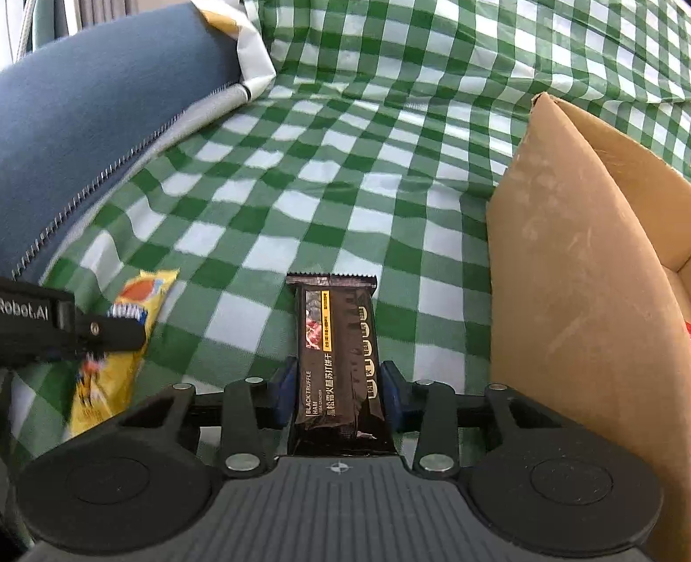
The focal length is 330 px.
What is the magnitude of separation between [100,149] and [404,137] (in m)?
0.322

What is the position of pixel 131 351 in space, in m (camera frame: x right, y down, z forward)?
(-0.111, 0.036, 0.142)

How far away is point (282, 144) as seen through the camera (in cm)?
32.0

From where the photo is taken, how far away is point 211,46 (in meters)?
0.302

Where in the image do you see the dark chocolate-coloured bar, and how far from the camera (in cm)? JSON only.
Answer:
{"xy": [338, 346], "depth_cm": 14.3}

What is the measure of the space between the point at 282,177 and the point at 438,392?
0.247 meters

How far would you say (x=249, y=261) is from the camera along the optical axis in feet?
0.723

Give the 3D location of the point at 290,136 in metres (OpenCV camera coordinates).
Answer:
(-0.059, -0.156, 0.330)

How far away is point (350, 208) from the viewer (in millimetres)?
267

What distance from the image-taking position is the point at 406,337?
19.8 cm

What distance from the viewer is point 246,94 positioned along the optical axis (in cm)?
31.1

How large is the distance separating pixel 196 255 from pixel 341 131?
0.221 m

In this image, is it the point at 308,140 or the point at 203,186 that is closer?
the point at 203,186

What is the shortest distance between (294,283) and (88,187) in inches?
8.14

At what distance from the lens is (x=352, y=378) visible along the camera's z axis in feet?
0.430

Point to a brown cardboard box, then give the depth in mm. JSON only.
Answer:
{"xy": [576, 281], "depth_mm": 118}

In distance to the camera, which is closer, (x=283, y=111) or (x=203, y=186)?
(x=203, y=186)

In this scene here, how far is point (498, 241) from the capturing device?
9.37 inches
